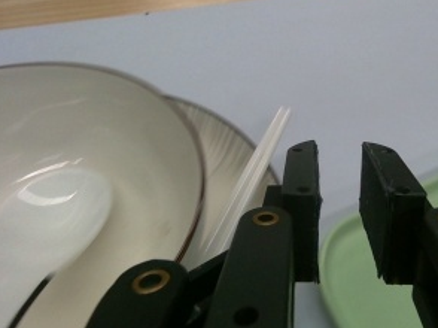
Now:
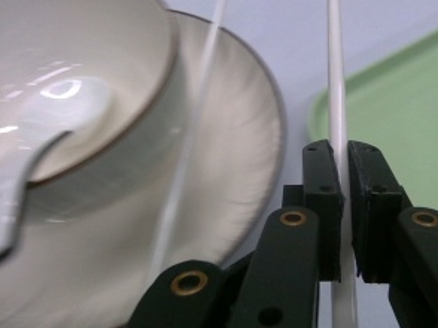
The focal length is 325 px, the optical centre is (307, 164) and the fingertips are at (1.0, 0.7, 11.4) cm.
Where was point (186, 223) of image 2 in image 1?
out of view
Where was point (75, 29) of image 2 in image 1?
[75, 126]
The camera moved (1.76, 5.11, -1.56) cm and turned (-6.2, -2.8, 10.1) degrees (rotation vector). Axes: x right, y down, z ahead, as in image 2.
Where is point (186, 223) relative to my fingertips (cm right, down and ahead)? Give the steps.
In image 1: out of view, so can't triangulate
Estimated depth ≈ 16.3 cm
Right of the camera = (x - centre x) * depth / focal length = (186 - 307) * 16.3 / 325 = -6.1 cm
Down from the camera = (y - centre y) * depth / focal length = (223 - 164) * 16.3 / 325 = 3.0 cm
Offset = (right, down, depth) - fingertips = (-6.1, 3.0, 16.3) - (1.0, 0.7, 11.4) = (-7.1, 2.3, 4.9) cm
Between the fingers? no
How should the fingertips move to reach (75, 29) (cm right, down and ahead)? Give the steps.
In image 1: (75, 126)
Lens distortion: small
Corrected for the turn = (75, 126) rotated by (6.2, 2.8, -10.1) degrees = (90, 131)
Shift in y = 131 - 29 = 102 px
Pixels from centre = 131 - 164 = -33 px
Depth = (focal length * move down - pixels from centre * move ahead) / shift = (325 * 5.11 - (-33) * (-1.56)) / 102 = (1660.75 - 51.48) / 102 = 1609.27 / 102 = 15.8 cm
Right of the camera ≈ -11.4 cm
Down from the camera ≈ -6.7 cm
Offset = (right, down, depth) - fingertips = (-11.4, -6.7, 15.8) - (1.0, 0.7, 11.4) = (-12.4, -7.4, 4.4) cm
Between the fingers? no
